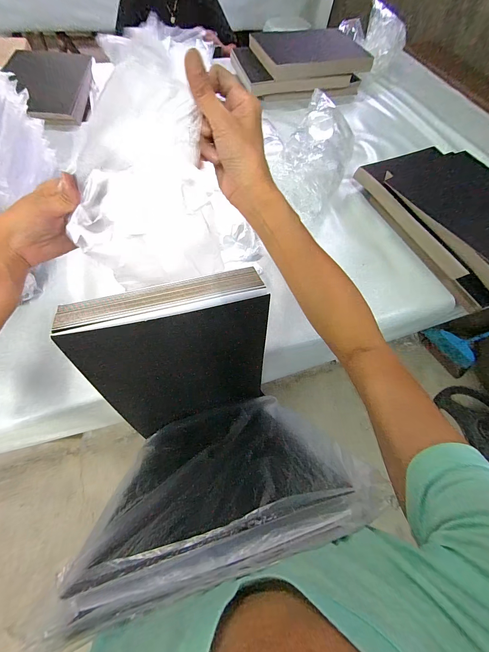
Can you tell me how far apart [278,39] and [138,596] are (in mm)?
1508

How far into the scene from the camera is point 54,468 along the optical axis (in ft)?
3.594

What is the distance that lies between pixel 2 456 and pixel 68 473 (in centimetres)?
28.3

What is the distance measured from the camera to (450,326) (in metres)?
1.422

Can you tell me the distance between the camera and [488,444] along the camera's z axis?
120.9cm

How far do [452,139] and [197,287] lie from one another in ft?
4.368

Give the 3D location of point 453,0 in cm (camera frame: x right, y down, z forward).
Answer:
(110.9, -173.6, 131.7)

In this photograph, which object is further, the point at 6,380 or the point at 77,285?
the point at 77,285

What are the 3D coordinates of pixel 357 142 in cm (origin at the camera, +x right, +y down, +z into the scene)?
(37.4, -61.8, 83.5)

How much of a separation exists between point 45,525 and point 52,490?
0.397 feet

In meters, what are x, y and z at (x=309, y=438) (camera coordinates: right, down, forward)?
(0.087, 0.149, 0.353)

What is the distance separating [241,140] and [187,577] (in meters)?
0.368

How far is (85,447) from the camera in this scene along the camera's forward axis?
1.123 metres

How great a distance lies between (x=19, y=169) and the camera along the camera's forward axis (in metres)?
0.460

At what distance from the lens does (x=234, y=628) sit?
0.163 metres

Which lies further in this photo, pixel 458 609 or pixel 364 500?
pixel 364 500

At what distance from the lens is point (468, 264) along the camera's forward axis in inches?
21.01

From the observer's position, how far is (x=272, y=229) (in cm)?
26.7

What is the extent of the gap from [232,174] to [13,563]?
1.569 m

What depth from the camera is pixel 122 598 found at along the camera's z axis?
0.650 feet

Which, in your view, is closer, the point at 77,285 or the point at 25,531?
the point at 77,285

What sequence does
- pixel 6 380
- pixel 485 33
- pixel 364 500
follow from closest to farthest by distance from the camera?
pixel 364 500 < pixel 6 380 < pixel 485 33

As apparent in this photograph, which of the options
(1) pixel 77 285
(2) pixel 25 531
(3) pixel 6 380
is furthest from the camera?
(2) pixel 25 531
